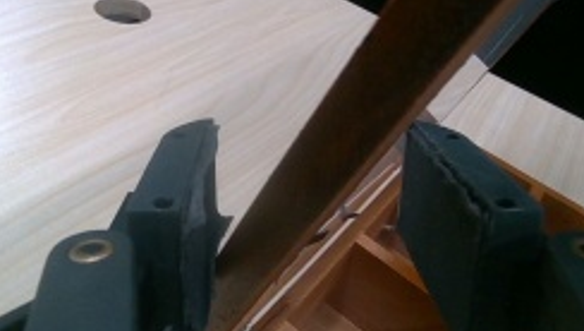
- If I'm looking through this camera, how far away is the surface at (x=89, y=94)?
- 349 mm.
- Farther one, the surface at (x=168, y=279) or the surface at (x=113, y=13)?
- The surface at (x=113, y=13).
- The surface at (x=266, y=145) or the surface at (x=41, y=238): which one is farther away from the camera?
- The surface at (x=266, y=145).
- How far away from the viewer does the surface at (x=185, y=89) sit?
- 382 mm.
